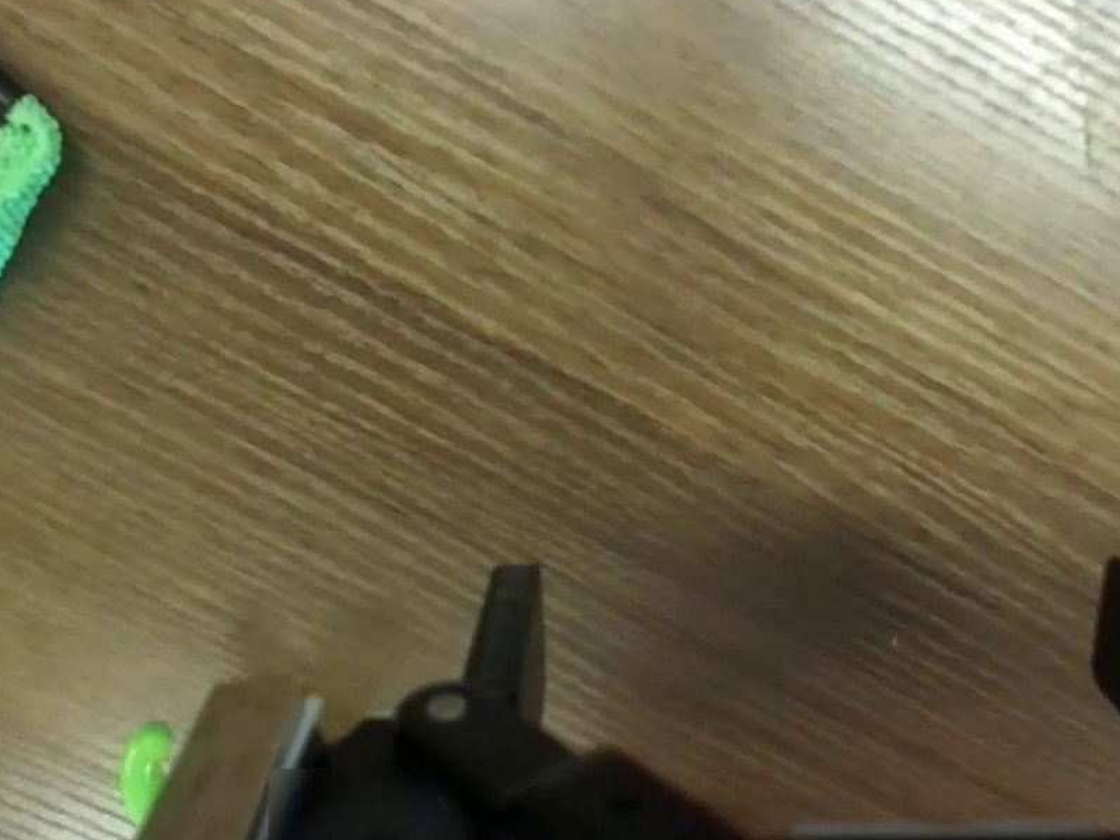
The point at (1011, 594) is 0.0 inches above the table.
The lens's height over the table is 7.9 inches.
